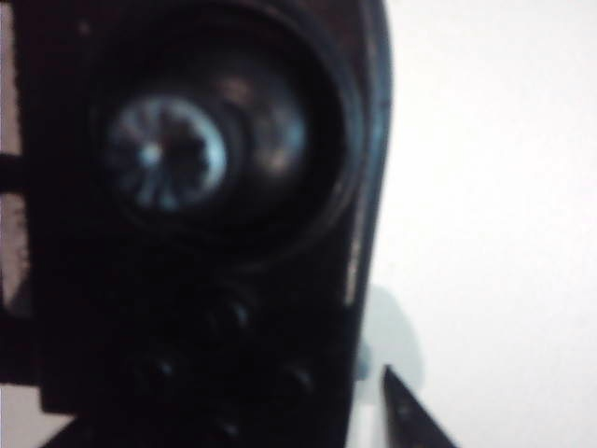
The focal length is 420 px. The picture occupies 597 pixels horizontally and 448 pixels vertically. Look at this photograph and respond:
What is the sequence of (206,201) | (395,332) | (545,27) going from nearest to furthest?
(206,201) < (545,27) < (395,332)

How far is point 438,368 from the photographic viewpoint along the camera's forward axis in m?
0.113

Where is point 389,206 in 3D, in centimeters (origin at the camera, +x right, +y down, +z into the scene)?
(2.0, -0.4, 9.7)

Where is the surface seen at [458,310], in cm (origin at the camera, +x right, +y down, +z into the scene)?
(3.9, 2.2, 10.7)

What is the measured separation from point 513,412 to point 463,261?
51 millimetres

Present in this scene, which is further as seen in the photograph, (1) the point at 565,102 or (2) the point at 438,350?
(2) the point at 438,350

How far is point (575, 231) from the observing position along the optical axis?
0.323 feet

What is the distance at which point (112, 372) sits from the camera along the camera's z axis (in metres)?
0.059

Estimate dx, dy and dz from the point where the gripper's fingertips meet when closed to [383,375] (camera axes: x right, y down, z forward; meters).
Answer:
(0.030, 0.003, 0.015)

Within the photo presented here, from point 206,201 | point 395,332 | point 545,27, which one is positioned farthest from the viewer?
point 395,332

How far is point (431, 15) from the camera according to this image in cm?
8.3

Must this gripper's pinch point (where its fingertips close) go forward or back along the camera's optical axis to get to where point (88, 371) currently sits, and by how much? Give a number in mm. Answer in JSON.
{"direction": "back", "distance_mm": 36}

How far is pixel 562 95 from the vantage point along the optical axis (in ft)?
0.287

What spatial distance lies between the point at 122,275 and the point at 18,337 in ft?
0.102

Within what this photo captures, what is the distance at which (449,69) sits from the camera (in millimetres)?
86

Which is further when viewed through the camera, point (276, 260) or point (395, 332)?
point (395, 332)

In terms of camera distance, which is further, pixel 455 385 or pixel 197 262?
pixel 455 385

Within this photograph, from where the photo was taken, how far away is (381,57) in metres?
0.048

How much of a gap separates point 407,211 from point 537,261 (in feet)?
0.113

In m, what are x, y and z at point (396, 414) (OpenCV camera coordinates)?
(0.018, 0.037, 0.083)

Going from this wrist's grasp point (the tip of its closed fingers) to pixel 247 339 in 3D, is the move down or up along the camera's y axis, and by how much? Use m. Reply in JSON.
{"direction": "up", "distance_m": 0.021}

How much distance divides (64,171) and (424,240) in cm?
7.6

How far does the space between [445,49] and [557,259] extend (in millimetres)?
56

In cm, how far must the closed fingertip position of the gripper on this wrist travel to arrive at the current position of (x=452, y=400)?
5.6

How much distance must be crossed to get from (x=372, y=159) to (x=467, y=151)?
50 mm

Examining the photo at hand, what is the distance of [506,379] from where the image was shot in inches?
4.51

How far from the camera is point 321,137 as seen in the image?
1.97 inches
